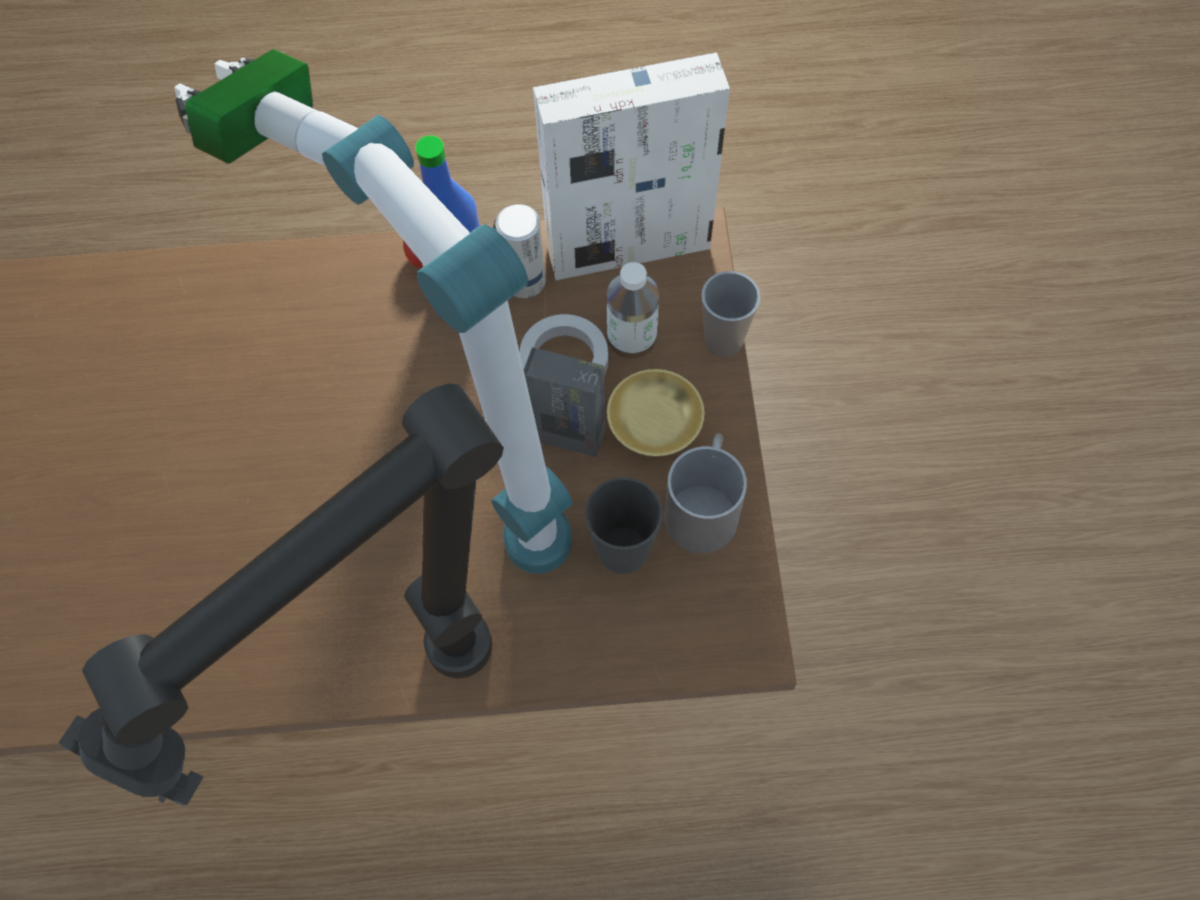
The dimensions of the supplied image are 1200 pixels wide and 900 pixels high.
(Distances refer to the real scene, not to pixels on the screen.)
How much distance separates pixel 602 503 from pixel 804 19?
1.735 meters

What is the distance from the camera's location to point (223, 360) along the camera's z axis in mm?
1522

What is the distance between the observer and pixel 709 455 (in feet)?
4.453

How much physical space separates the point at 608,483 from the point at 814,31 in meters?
1.717

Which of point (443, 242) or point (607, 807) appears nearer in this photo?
point (443, 242)

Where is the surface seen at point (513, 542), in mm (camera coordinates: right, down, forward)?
(-98, 105, 1376)

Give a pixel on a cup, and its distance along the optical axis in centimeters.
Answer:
(623, 522), 140.4 centimeters

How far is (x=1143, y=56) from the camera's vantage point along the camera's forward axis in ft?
8.610

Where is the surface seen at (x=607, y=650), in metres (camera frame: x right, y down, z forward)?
(0.008, 0.225, 1.357)

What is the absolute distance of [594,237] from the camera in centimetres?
150.0

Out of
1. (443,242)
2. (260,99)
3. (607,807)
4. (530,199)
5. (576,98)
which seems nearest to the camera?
(443,242)

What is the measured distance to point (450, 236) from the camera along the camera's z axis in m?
0.964

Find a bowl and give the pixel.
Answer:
(655,412)

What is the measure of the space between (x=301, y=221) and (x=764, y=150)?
96.8 cm

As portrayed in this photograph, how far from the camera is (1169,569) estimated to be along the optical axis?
2127 mm

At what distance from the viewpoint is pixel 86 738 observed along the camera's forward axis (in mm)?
1014

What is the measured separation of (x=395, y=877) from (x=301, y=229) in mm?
1280

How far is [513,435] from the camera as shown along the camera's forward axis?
1127mm

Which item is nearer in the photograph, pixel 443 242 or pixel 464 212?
pixel 443 242
